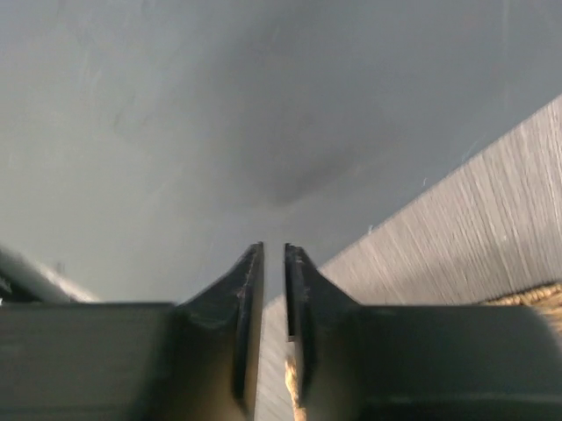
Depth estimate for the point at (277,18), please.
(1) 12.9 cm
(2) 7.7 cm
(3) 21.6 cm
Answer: 1
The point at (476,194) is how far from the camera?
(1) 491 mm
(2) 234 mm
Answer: 2
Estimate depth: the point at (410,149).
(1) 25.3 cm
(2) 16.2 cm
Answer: 2
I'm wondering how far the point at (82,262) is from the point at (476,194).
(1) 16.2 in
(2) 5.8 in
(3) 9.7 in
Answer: 3
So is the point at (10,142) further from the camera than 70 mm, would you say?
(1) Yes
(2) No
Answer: 1
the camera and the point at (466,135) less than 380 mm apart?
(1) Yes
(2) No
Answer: 1
